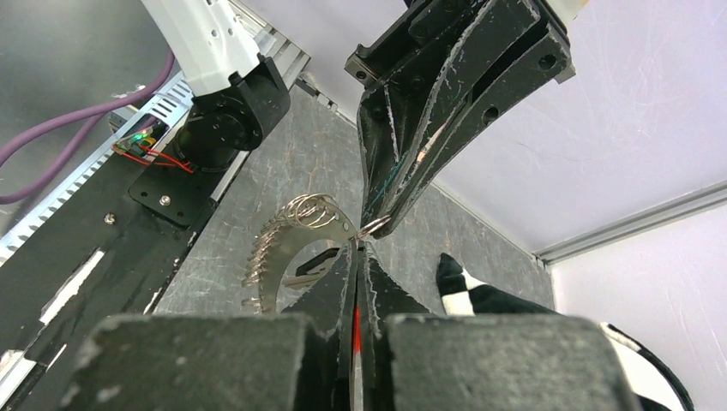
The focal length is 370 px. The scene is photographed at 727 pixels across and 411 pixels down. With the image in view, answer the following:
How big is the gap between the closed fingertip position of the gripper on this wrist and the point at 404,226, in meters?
0.475

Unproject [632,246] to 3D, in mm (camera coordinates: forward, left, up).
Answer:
(764, -563, -82)

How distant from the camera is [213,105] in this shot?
13.64 inches

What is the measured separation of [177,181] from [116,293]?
0.431ft

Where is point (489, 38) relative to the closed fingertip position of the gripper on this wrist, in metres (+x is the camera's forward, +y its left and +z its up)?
(0.007, -0.056, 0.089)

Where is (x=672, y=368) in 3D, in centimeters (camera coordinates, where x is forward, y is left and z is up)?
(61.2, -51.7, -27.0)

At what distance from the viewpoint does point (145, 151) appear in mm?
397

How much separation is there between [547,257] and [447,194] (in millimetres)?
351

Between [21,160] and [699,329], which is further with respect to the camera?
[699,329]

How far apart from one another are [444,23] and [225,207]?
34.5cm

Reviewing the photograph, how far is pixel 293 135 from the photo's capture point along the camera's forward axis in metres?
0.562

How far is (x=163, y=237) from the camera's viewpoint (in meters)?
0.382

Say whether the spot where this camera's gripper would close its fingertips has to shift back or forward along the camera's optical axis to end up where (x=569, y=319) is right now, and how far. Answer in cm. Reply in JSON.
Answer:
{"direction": "back", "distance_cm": 11.5}

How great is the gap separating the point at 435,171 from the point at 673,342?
2.350 feet

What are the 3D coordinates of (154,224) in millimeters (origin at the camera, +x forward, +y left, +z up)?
(381, 214, -19)

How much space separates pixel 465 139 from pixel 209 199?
339mm

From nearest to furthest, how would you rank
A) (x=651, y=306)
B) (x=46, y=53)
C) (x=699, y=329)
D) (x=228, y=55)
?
(x=228, y=55)
(x=46, y=53)
(x=699, y=329)
(x=651, y=306)

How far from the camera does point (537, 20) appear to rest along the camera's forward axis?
0.502ft

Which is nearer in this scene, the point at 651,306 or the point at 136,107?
the point at 136,107

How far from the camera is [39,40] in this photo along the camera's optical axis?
392 mm

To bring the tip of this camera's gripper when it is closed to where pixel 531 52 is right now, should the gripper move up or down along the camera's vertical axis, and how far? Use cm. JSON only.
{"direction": "up", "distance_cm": 8.4}

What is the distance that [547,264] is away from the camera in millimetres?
899

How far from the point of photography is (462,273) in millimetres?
607

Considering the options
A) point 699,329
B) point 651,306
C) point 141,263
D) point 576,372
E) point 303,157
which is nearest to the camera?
point 576,372

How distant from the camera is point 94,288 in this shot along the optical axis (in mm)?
327

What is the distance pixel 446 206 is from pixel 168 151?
490mm
